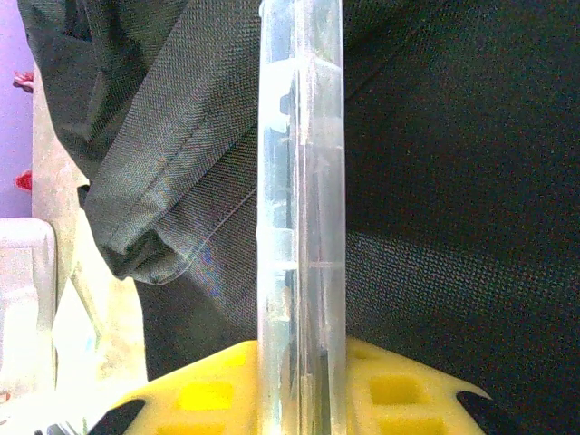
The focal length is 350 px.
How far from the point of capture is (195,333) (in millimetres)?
172

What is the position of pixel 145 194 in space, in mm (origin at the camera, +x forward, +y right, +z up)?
(160, -67, 11)

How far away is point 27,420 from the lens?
0.460 meters

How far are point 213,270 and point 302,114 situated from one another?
104mm

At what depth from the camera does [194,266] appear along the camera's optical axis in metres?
0.166

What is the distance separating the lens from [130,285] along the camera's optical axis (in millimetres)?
329

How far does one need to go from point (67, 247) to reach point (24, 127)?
31.6 cm

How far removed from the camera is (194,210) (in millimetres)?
158

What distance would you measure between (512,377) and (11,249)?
0.533 metres

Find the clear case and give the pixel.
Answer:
[299, 181]

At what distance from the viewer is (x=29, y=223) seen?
47.5 cm

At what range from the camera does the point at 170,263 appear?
17.9 centimetres

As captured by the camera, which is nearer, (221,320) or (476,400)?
(476,400)

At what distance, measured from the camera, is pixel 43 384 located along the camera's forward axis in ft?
1.518

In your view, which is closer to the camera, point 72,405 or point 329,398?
point 329,398

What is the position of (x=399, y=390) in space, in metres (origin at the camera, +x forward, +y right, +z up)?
(0.070, 0.021, -0.034)

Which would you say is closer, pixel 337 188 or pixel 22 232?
pixel 337 188

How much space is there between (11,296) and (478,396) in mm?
529
